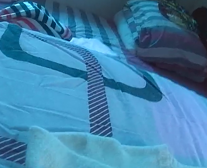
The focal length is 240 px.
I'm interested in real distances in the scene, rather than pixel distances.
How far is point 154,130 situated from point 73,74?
124mm

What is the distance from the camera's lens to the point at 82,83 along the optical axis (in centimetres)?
29.4

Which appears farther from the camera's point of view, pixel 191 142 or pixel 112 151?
pixel 191 142

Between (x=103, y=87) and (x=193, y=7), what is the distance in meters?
1.881

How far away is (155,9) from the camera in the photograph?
4.822 feet

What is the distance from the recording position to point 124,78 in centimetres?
35.4

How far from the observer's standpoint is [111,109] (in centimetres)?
27.4

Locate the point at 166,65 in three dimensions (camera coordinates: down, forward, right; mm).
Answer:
(-113, 1310, 362)

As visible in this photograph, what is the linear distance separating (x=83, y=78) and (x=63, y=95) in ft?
0.180

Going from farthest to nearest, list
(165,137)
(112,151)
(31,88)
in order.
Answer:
(165,137)
(31,88)
(112,151)

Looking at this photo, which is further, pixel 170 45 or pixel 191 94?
pixel 170 45

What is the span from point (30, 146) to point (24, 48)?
7.34 inches

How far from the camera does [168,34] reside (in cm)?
129.1

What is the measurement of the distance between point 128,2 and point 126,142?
5.256ft

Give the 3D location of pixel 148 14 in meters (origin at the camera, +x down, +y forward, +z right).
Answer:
(-0.440, 1.441, 0.297)

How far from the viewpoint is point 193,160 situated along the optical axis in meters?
0.264

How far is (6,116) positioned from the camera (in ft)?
0.633

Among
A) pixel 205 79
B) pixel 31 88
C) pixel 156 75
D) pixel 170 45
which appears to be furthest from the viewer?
pixel 205 79

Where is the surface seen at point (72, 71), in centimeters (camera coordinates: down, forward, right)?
(-1.6, 30.7, -4.0)

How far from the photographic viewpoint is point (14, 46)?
0.988 ft

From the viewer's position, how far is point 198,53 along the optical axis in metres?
1.312

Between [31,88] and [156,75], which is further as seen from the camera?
[156,75]

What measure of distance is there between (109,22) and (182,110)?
4.866ft
